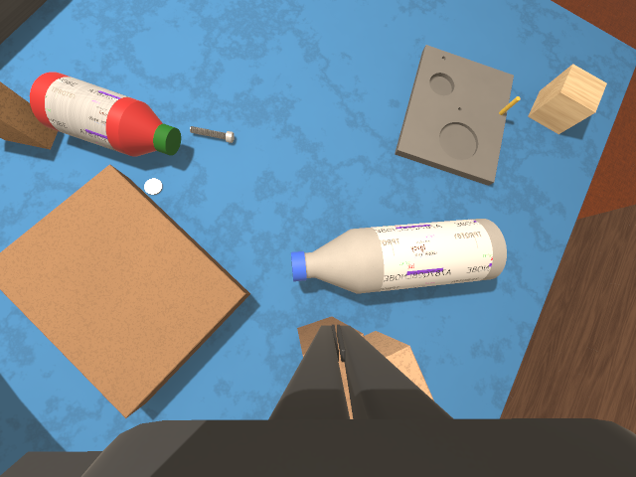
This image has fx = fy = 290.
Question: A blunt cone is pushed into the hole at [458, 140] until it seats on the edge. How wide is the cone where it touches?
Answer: 5.2 cm.

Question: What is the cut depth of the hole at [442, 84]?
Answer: 0.6 cm.

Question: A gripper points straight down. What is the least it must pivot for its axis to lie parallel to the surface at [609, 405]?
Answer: 0°.

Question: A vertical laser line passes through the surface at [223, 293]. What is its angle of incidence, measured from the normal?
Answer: 0°.

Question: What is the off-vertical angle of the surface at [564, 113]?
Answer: 0°.

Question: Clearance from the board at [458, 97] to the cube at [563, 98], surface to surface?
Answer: 3.7 cm.

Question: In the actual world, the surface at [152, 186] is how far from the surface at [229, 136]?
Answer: 10.3 cm.

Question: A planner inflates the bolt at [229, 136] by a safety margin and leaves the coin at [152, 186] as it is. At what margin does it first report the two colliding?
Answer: 6.7 cm.

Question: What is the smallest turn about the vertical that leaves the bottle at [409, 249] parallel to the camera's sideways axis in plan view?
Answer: 6°.

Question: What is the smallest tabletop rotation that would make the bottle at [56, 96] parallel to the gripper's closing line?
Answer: 18°.

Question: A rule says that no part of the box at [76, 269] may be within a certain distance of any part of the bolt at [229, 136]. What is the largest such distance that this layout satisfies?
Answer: 8.5 cm.

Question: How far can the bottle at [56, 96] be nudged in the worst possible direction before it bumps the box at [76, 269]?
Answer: 1.9 cm.

